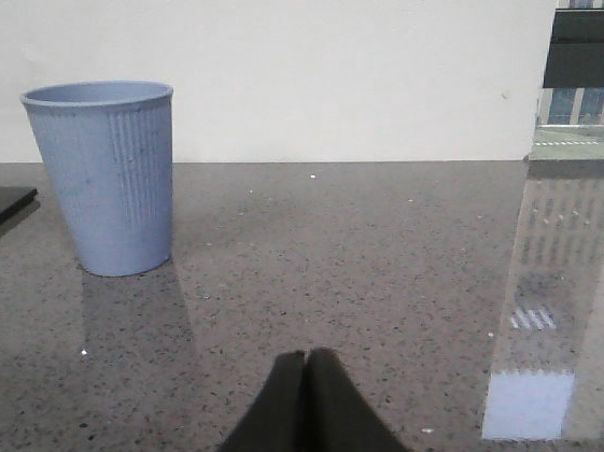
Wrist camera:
Q: What tool-frame translation puts the tip on the pale blue ribbed cup, in inches? Reply in plain English.
A: You'd move 4.4 inches left, 0.1 inches up and 7.6 inches forward.
